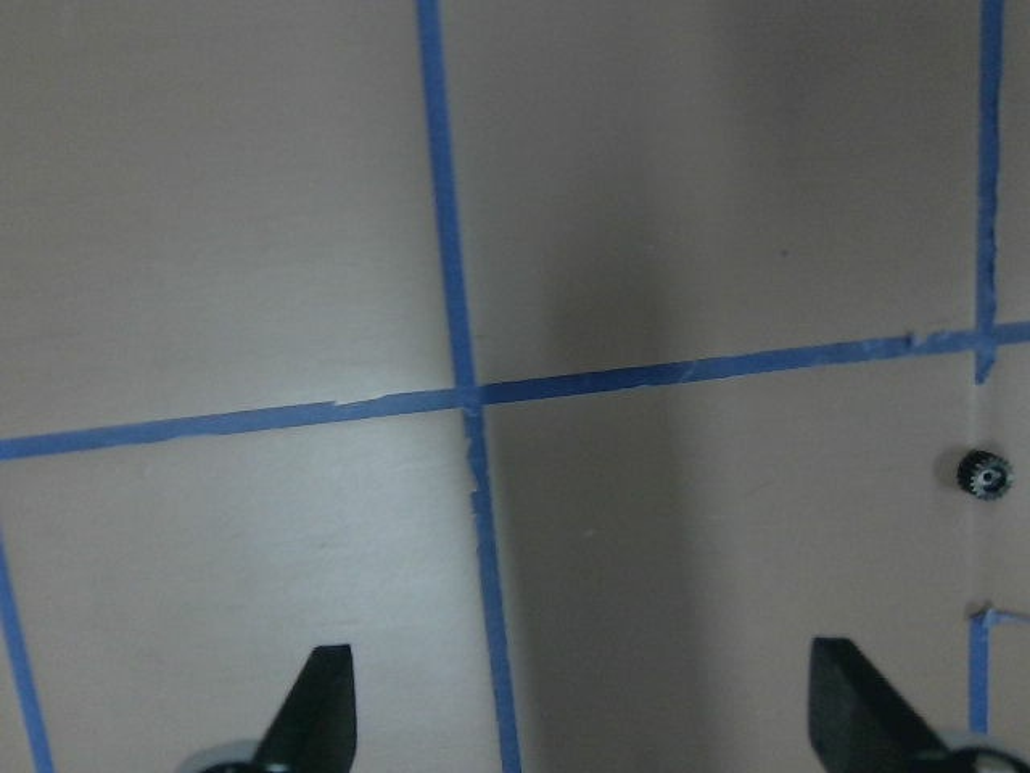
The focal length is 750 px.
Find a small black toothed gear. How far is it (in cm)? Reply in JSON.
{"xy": [985, 474], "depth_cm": 35.8}
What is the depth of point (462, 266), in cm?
34.3
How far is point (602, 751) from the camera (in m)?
0.388
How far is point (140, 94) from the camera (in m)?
0.329
